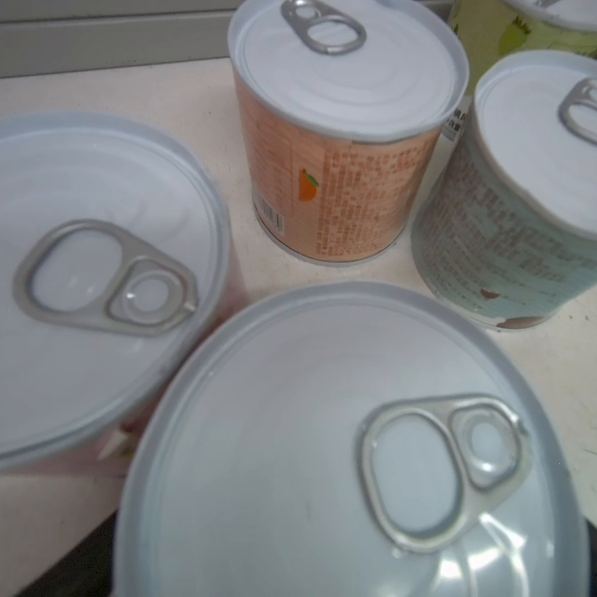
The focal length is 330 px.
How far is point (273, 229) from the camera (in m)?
0.135
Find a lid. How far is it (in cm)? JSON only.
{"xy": [350, 461], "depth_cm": 5.8}
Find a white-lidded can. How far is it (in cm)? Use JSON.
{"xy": [579, 185], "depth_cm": 9.5}
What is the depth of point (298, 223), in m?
0.121
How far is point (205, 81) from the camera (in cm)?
17.9
